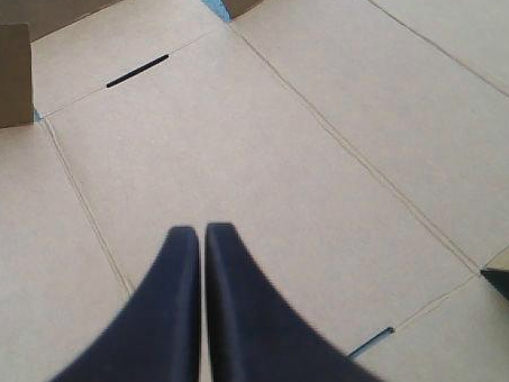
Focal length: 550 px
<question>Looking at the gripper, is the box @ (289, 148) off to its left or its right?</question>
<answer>Right</answer>
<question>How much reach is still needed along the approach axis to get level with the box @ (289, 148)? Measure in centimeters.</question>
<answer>26.6 cm</answer>
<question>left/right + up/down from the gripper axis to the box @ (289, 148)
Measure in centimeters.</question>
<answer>Right: 6.9 cm / down: 9.0 cm</answer>
